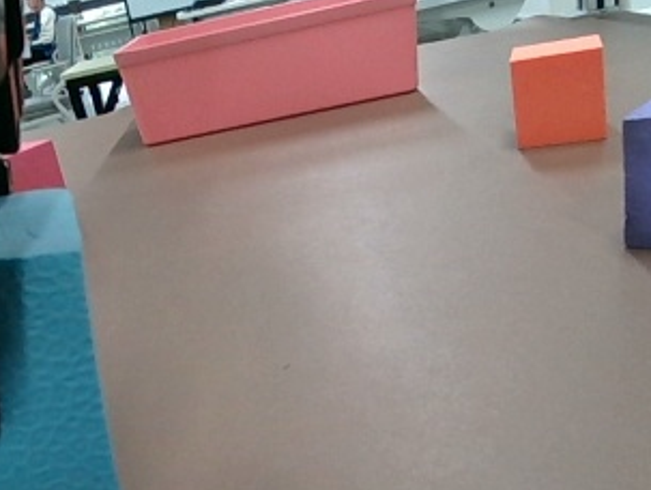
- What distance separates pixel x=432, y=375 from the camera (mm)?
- about 324 mm
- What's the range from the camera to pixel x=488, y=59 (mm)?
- about 1042 mm
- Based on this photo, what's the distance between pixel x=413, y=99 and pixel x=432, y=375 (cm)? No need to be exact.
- about 59 cm
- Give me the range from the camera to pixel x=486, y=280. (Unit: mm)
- about 405 mm
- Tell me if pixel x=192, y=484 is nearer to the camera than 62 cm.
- yes
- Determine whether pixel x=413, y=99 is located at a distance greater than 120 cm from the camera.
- no
